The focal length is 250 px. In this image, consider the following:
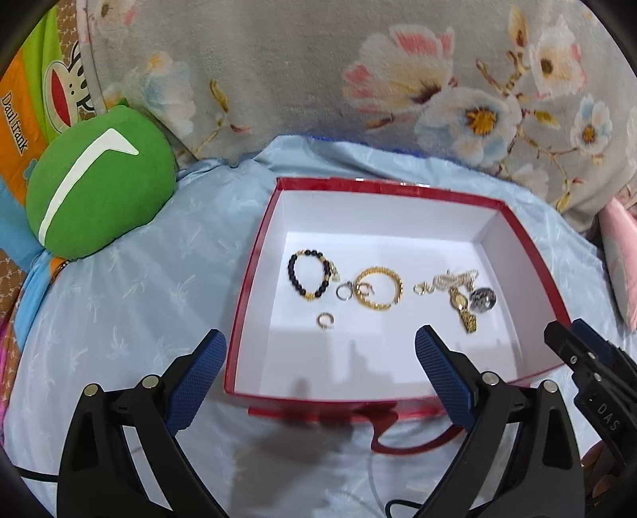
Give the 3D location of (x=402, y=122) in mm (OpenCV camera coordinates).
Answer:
(151, -244, 374)

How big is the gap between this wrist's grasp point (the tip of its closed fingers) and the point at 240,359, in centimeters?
7.6

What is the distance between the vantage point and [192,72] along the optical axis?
0.288 metres

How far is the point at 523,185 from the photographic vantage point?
1.347 ft

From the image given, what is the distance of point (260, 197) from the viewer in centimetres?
38.3

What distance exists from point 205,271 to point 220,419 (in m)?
0.188

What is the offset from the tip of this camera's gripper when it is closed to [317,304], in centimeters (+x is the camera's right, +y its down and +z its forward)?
(-0.1, 1.7, 14.3)

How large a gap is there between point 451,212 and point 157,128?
558 mm

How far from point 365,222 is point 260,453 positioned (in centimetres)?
29.9

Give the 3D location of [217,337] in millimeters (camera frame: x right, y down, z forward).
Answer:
(-45, 35, 99)

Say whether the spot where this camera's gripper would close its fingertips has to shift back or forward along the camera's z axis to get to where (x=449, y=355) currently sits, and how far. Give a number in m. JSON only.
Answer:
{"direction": "back", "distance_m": 0.050}

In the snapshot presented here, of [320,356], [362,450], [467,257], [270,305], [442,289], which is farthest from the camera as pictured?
[467,257]

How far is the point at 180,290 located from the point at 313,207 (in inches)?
8.01

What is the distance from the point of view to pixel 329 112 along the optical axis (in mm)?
378

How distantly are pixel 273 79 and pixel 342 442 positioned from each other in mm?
493

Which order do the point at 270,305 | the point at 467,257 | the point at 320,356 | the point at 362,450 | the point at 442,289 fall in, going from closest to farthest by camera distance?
the point at 362,450, the point at 320,356, the point at 270,305, the point at 442,289, the point at 467,257

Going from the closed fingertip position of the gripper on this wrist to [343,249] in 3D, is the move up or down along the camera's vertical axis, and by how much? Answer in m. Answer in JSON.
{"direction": "up", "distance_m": 0.047}

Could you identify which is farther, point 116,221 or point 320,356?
point 116,221

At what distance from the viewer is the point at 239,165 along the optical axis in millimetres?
451

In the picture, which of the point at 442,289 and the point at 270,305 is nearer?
the point at 270,305

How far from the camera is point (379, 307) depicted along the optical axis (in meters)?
0.269

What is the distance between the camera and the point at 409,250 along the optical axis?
1.068 ft

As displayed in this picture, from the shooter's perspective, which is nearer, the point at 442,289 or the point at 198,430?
the point at 198,430

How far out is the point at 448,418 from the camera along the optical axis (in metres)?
0.182

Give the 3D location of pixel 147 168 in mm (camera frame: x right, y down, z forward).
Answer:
(-320, -169, 355)

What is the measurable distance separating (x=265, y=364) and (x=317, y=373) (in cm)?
5.2

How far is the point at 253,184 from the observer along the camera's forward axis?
0.392m
